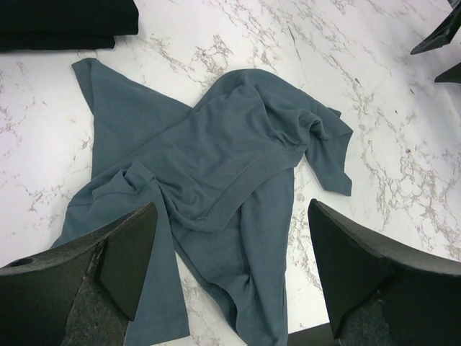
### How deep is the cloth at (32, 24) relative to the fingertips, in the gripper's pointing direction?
29.8 centimeters

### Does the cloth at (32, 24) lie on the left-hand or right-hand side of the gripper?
left

